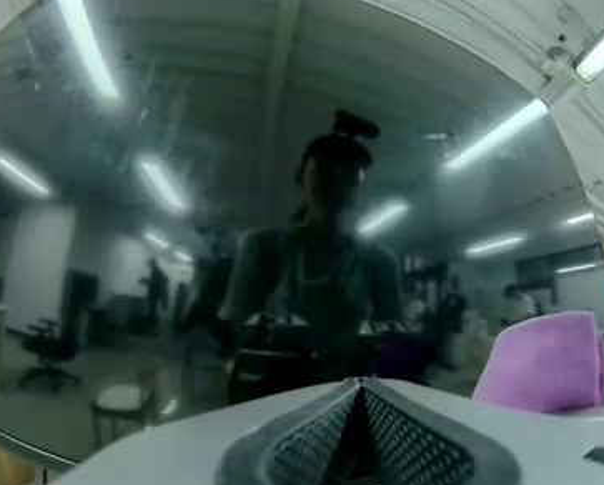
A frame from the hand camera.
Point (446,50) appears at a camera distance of 369 millimeters.
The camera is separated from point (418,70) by 317 millimeters.
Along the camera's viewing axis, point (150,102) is 212 millimeters out.
